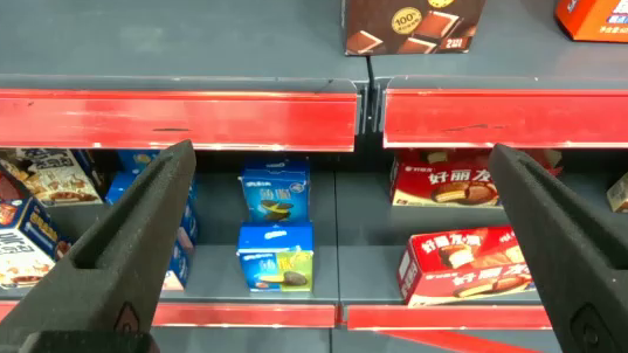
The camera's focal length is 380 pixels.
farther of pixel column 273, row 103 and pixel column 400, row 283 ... pixel column 400, row 283
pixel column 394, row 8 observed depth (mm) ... 249
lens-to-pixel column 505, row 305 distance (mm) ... 587
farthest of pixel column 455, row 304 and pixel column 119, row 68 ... pixel column 455, row 304
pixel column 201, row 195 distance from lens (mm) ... 703
